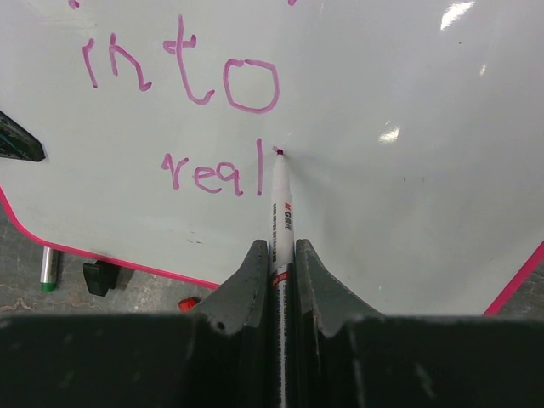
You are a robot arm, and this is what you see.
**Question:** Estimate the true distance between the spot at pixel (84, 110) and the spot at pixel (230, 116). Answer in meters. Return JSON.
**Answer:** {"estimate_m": 0.083}

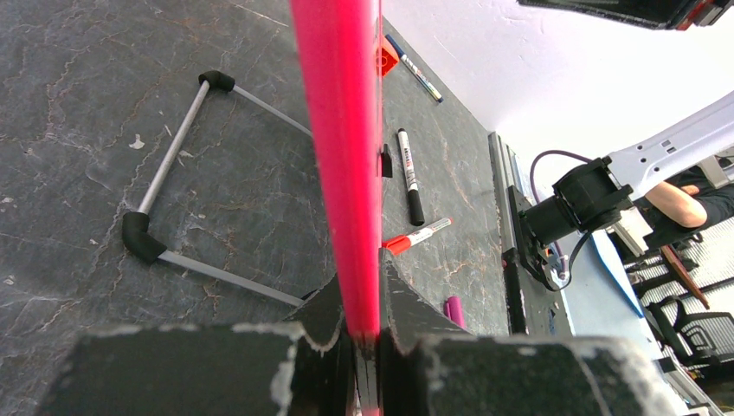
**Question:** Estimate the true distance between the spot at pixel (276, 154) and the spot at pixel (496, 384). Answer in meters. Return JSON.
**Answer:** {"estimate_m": 0.266}

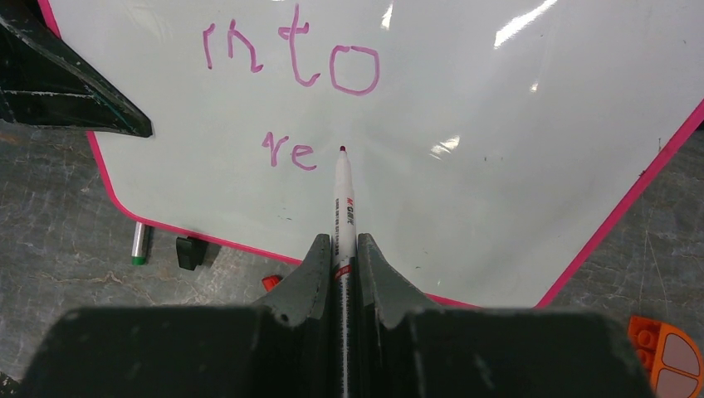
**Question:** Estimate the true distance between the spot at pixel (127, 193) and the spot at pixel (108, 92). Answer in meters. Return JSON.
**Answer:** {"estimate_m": 0.090}

